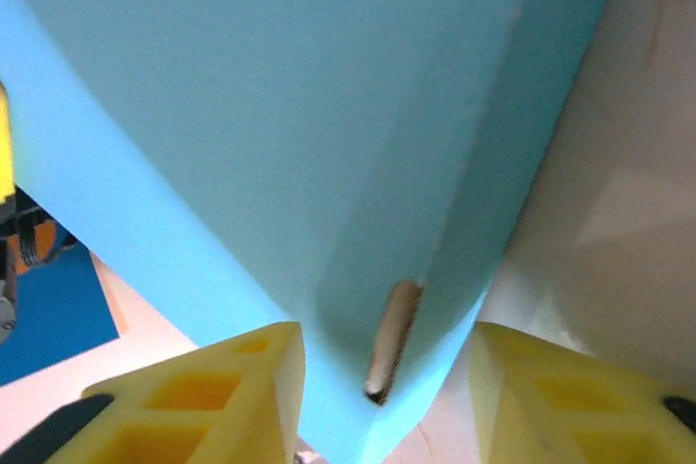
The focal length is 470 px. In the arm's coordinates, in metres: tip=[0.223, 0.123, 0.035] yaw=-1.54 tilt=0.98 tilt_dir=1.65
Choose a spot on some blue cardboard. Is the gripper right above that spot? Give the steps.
Blue cardboard: at (299, 90)
Spot straight below the gripper: (387, 345)
Error right in the picture: about -0.015 m
Error up in the picture: about 0.050 m
Picture right, in the arm's axes = (cos(yaw), sin(yaw)) = (cos(-1.54), sin(-1.54)) = (0.031, -1.000)
Picture up, in the arm's axes = (-sin(yaw), cos(yaw)) = (1.000, 0.031)
Move = error right * picture right + error up * picture up = -0.015 * (0.031, -1.000) + 0.050 * (1.000, 0.031) = (0.050, 0.017) m
Goal = tip + move = (0.223, 0.123) + (0.050, 0.017) = (0.273, 0.140) m
Length of the move = sqrt(0.050^2 + 0.017^2) = 0.053 m
Lined up (within 0.02 m)? 0.053 >= 0.02, so no
